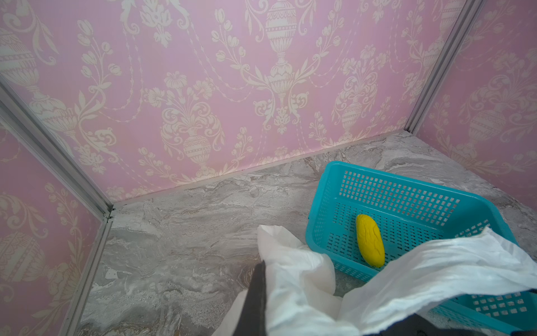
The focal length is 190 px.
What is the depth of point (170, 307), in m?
0.39
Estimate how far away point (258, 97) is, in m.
0.57
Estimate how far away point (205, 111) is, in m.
0.55
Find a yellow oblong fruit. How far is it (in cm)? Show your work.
Position in the image: (368, 232)
Endpoints: (358, 244), (381, 238)
Span in pixels = √((381 − 358)² + (244 − 238)²) = 24 px
Real span ≈ 5.4 cm
Depth = focal length × real span / span in pixels = 190 × 5.4 / 24 = 42.8 cm
